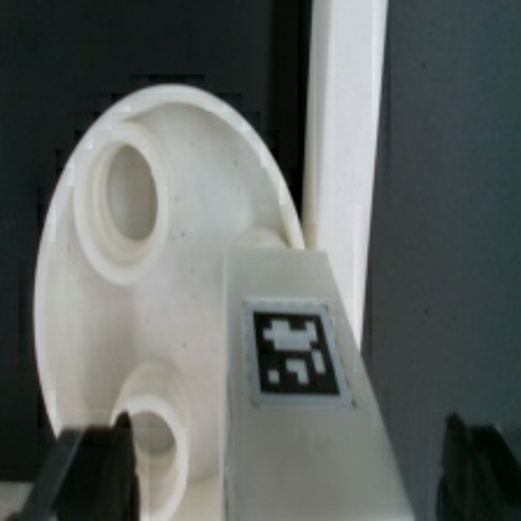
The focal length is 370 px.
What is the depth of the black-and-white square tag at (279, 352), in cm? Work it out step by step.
Actual span: about 2.4 cm
Edge pixels: (247, 352), (336, 352)
Span in the image = 336 - 247 = 89 px
Distance = focal length * actual span / span in the image = 370 * 2.4 / 89 = 10.0 cm
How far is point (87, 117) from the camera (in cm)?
15.4
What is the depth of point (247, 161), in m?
0.148
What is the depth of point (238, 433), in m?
0.080
